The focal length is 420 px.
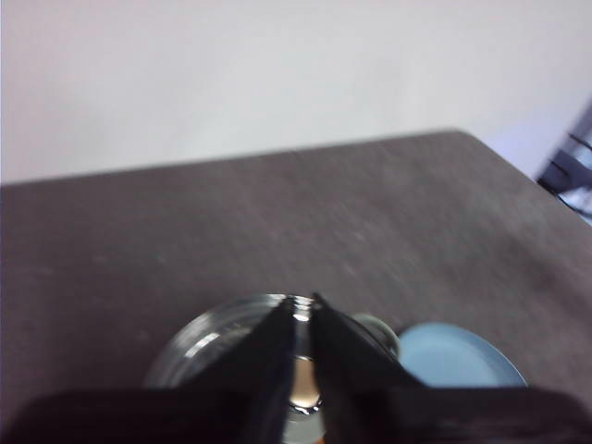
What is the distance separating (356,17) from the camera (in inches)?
28.38

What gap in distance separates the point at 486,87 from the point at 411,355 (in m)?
0.721

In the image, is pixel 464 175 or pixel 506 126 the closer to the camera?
pixel 464 175

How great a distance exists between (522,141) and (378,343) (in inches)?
42.33

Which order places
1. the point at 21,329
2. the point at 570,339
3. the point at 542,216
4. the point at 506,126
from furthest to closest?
1. the point at 506,126
2. the point at 542,216
3. the point at 570,339
4. the point at 21,329

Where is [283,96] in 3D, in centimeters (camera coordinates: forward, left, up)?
(76.6, 3.5, 23.0)

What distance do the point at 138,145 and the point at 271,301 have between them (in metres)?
0.424

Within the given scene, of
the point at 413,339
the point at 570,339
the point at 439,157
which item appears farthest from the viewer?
the point at 439,157

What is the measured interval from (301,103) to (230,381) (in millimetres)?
758

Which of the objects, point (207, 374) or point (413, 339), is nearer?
point (207, 374)

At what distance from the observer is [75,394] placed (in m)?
0.056

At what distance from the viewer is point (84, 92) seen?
0.610 metres

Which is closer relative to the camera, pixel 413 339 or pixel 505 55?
pixel 413 339

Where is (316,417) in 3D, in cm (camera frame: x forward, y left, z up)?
(43.7, -1.4, -20.2)

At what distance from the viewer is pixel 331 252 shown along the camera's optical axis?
0.691 m

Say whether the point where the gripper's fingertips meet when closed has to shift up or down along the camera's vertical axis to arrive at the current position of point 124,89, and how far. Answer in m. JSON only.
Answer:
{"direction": "up", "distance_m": 0.227}

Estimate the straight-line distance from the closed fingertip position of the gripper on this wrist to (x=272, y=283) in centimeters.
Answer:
49.4

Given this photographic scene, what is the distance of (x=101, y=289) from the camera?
1.836 ft

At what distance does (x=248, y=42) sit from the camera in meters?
0.667

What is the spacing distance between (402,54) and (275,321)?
0.824 meters

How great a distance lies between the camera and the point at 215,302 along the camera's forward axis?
577 millimetres

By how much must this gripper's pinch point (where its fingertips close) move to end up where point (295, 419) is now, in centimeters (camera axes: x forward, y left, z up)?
(30.3, 0.8, -17.7)

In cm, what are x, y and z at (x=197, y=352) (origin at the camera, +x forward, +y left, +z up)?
(38.5, 9.6, -11.9)

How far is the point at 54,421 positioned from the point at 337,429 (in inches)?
2.06

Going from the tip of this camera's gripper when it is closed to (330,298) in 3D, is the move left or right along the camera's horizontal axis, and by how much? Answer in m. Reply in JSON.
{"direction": "right", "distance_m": 0.041}

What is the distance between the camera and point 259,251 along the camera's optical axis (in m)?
0.661

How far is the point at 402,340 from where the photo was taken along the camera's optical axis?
58.3 cm
